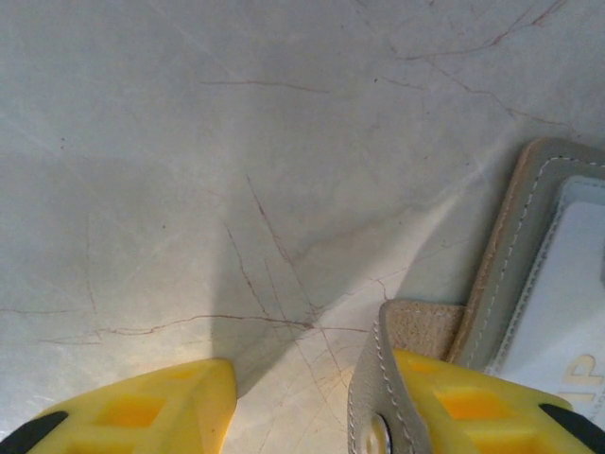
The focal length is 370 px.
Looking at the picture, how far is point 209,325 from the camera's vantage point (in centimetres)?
8.3

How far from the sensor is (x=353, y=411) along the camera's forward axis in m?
0.090

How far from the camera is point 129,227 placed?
0.074m

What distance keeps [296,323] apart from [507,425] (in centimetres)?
4.4

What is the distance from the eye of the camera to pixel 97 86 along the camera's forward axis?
6.5 centimetres

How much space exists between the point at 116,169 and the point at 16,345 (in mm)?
46

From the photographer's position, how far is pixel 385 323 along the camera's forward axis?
0.283ft

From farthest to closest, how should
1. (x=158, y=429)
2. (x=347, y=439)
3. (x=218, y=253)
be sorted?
1. (x=347, y=439)
2. (x=218, y=253)
3. (x=158, y=429)

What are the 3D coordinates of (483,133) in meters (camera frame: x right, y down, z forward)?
(0.038, -0.019, 0.075)

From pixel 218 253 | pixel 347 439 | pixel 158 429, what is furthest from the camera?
pixel 347 439

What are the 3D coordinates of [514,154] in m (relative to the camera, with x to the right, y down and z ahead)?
(0.046, -0.015, 0.078)

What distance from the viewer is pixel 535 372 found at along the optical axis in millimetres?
88

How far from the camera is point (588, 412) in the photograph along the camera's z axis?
3.75 inches

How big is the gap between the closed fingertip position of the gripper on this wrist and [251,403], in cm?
1.5

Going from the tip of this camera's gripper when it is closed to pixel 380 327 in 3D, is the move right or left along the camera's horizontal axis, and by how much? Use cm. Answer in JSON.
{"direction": "right", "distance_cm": 1.8}

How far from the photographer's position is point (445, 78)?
0.071 meters

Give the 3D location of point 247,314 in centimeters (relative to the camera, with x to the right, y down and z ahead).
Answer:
(-1.1, 1.9, 8.4)

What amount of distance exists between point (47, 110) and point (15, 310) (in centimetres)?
4.3

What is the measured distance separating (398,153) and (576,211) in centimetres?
4.0

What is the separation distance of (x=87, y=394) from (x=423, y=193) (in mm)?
77

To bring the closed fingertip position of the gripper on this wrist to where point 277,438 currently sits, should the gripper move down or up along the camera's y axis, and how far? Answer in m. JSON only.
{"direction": "down", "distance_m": 0.020}

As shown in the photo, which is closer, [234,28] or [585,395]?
[234,28]

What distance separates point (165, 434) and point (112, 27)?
0.067 m

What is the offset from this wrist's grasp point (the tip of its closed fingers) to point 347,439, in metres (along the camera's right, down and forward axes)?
(0.013, 0.021, 0.006)

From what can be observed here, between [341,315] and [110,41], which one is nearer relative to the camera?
[110,41]

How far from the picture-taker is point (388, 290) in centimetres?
8.5

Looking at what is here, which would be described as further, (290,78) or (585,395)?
(585,395)
